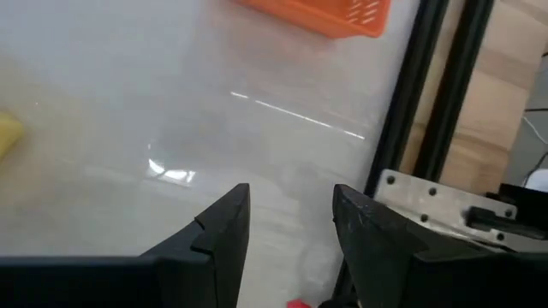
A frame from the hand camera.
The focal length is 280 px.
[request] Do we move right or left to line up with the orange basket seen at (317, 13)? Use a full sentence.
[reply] The orange basket seen at (317, 13) is positioned to the gripper's right.
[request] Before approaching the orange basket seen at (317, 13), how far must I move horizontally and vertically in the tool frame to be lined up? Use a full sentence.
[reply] It's 0.9 inches right and 3.2 inches up in the gripper's frame.
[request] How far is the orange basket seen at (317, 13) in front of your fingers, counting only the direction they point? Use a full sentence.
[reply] Along where the gripper points, the separation between its tips and the orange basket seen at (317, 13) is 5.6 inches.
